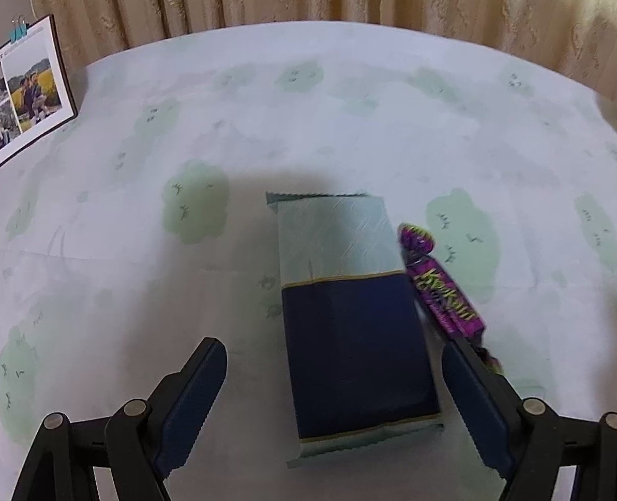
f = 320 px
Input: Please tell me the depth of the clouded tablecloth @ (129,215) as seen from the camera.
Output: 18cm
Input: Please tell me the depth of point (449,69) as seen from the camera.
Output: 27cm
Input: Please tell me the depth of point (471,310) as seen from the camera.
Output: 12cm
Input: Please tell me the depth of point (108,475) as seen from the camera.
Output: 9cm
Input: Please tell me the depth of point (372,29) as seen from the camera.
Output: 27cm
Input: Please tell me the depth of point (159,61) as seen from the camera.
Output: 30cm
